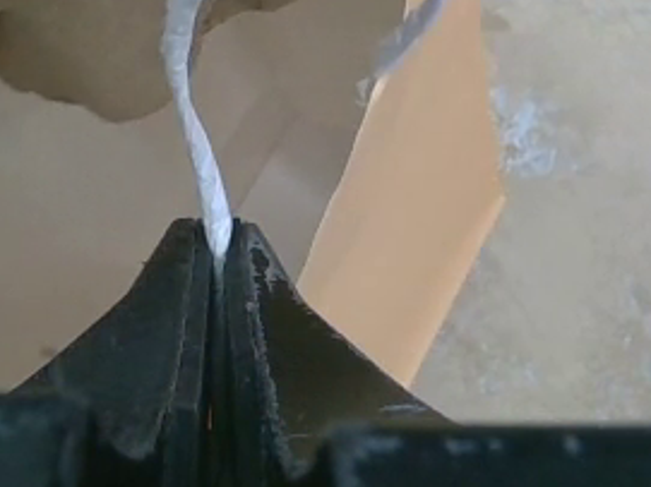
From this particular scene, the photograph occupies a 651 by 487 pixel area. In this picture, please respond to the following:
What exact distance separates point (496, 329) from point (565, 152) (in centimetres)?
9.8

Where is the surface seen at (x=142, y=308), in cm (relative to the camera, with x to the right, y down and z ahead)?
(-2.0, 0.7, 10.5)

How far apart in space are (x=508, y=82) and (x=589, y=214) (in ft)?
0.262

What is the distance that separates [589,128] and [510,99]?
0.147ft

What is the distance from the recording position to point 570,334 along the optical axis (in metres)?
0.503

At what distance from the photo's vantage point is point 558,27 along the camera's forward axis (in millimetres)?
493

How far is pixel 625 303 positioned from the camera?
20.02 inches

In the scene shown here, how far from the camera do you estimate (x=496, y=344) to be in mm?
495

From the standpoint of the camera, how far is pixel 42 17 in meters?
0.151

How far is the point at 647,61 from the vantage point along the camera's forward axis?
1.653 ft

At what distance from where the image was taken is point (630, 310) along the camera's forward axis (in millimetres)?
509

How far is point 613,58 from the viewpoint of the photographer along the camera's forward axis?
50.0 centimetres

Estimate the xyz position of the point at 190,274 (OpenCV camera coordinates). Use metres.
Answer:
(-0.017, 0.004, 0.117)

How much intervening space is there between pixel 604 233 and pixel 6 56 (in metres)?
0.398

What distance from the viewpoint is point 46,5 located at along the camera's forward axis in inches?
5.87

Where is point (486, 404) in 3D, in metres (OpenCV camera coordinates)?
(0.079, 0.079, 0.496)

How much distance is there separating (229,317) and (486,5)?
0.411 m
